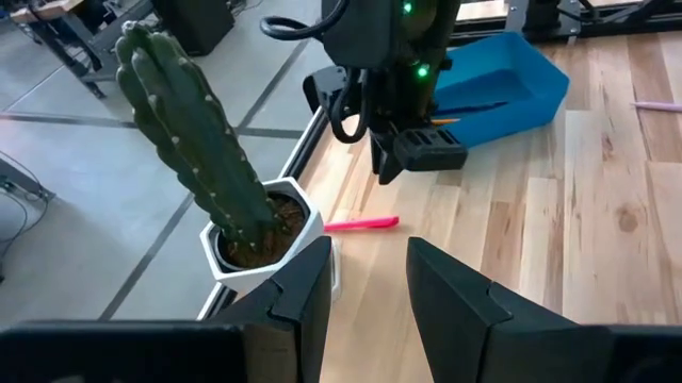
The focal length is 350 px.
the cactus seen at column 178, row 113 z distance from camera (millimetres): 247
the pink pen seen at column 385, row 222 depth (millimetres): 499
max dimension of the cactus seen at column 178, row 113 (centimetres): 23
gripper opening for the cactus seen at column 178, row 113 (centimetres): 6
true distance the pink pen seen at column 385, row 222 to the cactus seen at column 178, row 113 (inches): 13
